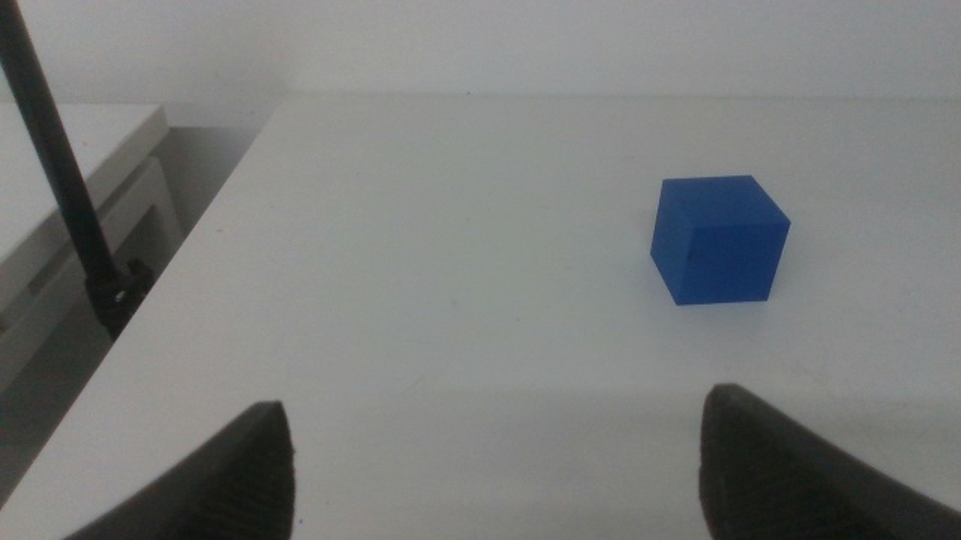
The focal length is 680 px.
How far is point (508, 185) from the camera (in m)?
0.48
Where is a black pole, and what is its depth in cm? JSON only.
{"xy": [114, 290], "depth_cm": 48.1}
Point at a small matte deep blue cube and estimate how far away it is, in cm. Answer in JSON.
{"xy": [723, 224], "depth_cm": 33.7}
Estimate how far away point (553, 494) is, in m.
0.27
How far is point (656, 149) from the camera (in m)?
0.53
